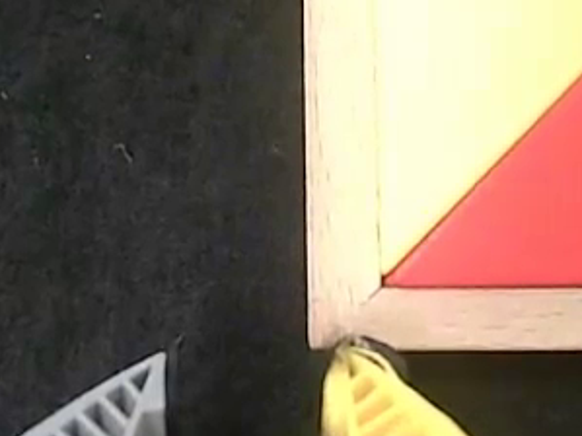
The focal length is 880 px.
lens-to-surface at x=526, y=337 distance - 13.6 centimetres.
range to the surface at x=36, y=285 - 13.6 centimetres.
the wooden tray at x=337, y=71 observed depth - 13.8 centimetres.
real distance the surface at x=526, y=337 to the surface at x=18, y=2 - 9.6 centimetres.
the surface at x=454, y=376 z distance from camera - 13.9 centimetres.
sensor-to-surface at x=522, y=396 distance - 13.9 centimetres.
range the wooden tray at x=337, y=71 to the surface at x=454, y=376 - 5.0 centimetres.
